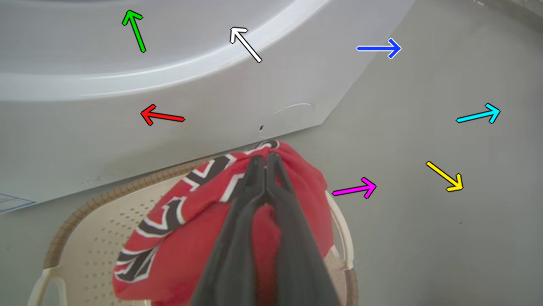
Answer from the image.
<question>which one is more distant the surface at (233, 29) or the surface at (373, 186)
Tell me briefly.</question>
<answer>the surface at (373, 186)</answer>
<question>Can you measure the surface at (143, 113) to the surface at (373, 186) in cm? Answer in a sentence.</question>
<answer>They're about 44.7 centimetres apart.</answer>
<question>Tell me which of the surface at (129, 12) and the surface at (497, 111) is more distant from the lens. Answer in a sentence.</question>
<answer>That's the surface at (497, 111).</answer>
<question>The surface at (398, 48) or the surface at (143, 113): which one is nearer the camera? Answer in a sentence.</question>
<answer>The surface at (143, 113) sits closer.</answer>
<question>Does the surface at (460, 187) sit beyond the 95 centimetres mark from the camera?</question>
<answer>No.</answer>
